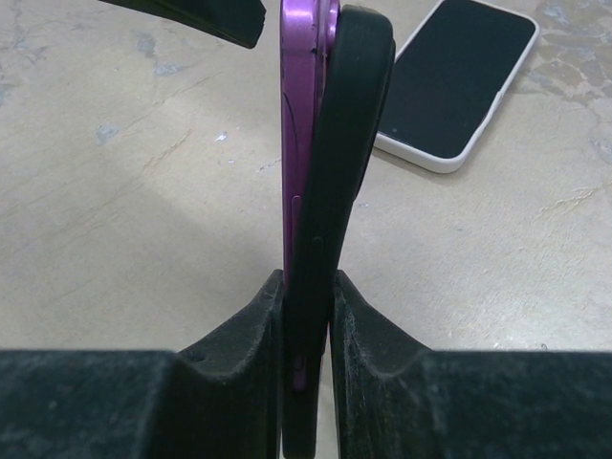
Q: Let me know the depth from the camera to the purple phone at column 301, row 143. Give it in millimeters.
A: 91 millimeters.
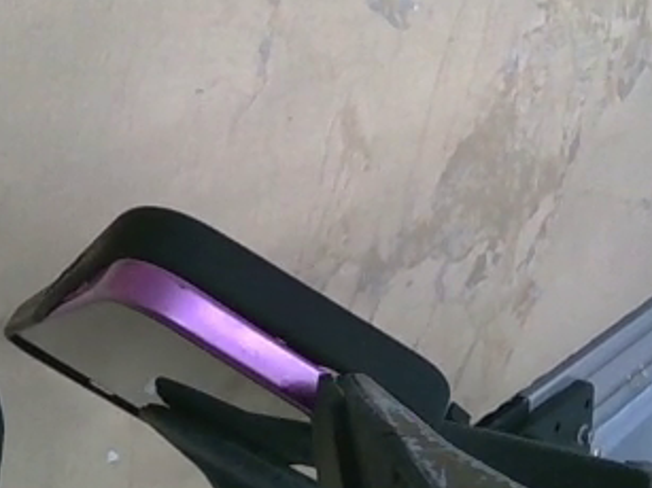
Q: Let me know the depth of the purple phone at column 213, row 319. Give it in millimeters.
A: 150 millimeters.
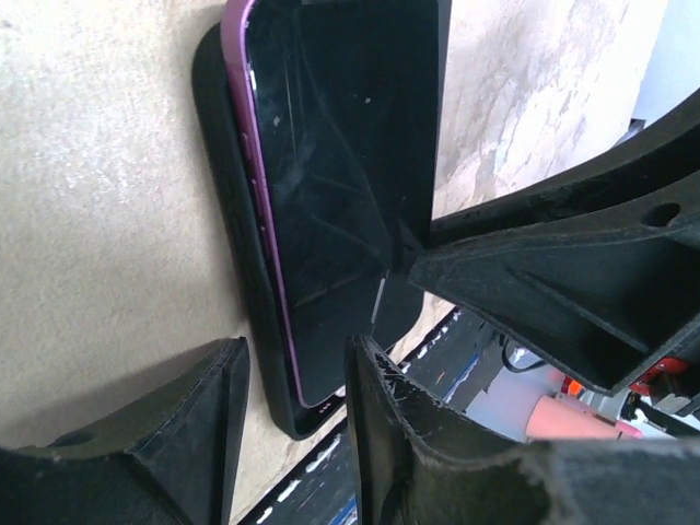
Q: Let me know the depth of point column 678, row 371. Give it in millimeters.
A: 155 millimeters.
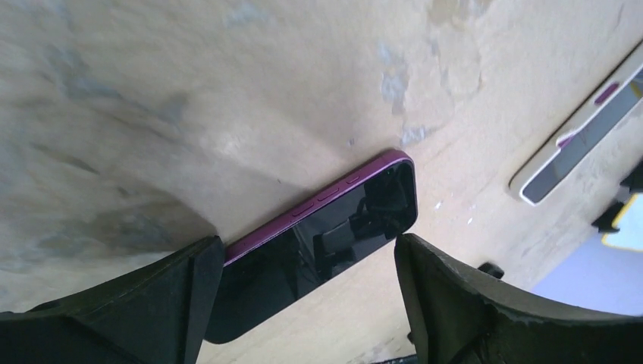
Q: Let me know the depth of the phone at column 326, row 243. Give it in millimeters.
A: 181 millimeters.
